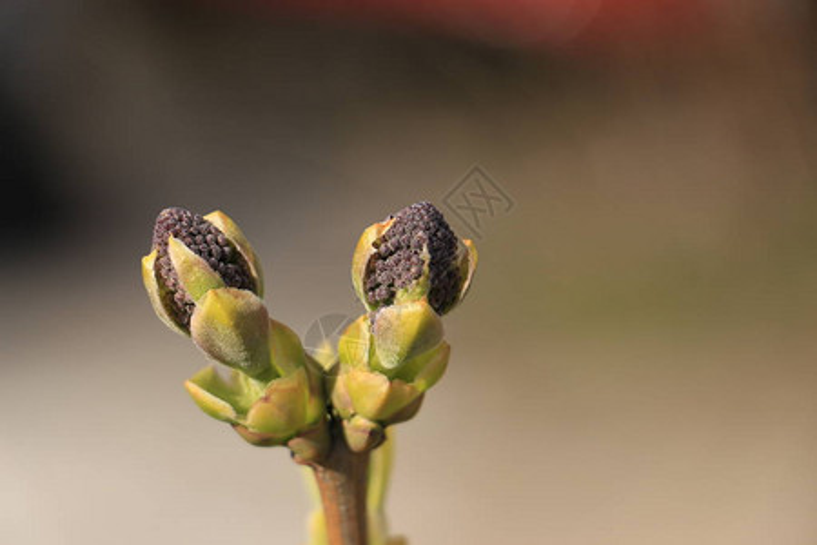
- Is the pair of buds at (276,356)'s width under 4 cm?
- Yes.
